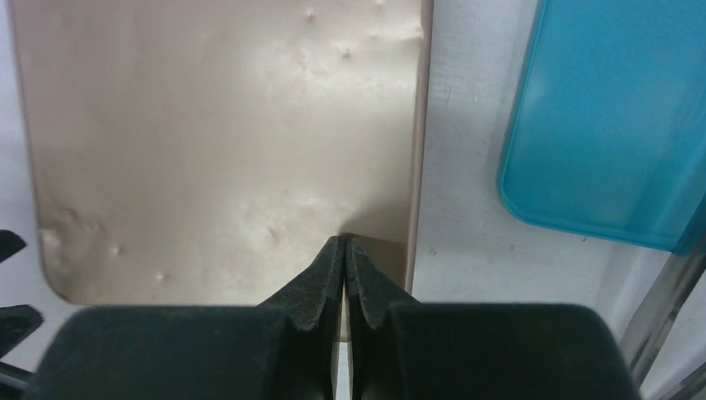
Q1. Estimate the true distance between the spot at (96,369) and the spot at (587,19). (Unit: cm) Answer in a sentence.
A1. Measured point to point, the spot at (96,369) and the spot at (587,19) are 22.1 cm apart.

Q2. Depth reading at the spot at (403,94)? (Unit: cm) Tell me briefly.
A2. The scene depth at the spot at (403,94) is 13.4 cm.

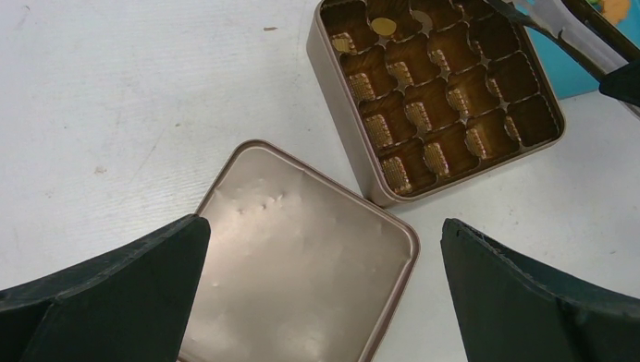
Q3. Estimate the true distance between the spot at (37,321) and the spot at (321,174). (Unit: cm) Answer in a sentence.
A3. Measured point to point, the spot at (37,321) and the spot at (321,174) are 29.6 cm apart.

Q4. Depth reading at the spot at (330,344)? (Unit: cm) Tell me briefly.
A4. The scene depth at the spot at (330,344) is 33.6 cm.

